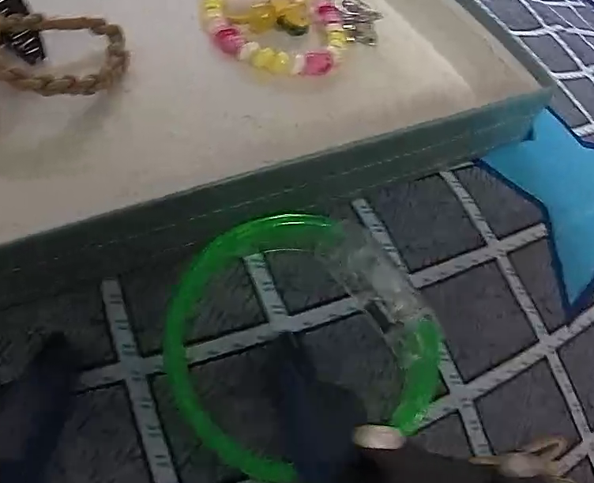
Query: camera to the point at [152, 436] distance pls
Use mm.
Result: 112 mm
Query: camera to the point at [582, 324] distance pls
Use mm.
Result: 161 mm
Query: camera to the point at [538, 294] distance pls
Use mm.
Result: 163 mm
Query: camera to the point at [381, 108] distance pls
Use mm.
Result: 191 mm
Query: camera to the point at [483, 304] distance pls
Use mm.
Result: 155 mm
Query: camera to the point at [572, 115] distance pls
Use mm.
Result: 232 mm
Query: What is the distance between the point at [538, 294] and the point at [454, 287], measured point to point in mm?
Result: 38 mm
